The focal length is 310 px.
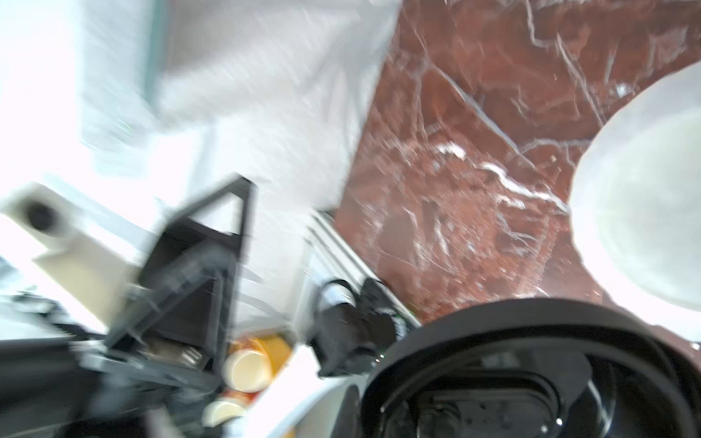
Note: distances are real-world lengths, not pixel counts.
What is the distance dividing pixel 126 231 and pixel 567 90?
2.175ft

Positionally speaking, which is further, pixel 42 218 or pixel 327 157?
pixel 327 157

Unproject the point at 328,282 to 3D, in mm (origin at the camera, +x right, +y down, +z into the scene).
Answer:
(-42, 122, 630)

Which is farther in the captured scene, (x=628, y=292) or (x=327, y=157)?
(x=327, y=157)

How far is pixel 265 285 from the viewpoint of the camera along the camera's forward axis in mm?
735

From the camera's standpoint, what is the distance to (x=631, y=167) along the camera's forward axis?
0.477ft

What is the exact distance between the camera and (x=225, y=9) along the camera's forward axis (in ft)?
1.53

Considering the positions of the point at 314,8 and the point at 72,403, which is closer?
the point at 72,403

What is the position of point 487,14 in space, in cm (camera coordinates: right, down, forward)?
(18.1, -25.0, 39.3)

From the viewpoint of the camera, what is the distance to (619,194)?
0.15m

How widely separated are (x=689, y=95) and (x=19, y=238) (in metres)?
0.33

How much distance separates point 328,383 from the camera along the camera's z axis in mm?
402

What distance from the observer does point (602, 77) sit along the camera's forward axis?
0.956 feet

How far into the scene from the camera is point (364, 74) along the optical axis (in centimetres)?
61.9

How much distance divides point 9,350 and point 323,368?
27.9 centimetres

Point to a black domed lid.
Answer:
[534,396]

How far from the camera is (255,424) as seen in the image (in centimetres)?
42.2

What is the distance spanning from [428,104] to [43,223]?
17.28 inches

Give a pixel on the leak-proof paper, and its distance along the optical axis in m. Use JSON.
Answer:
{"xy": [700, 203], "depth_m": 0.127}
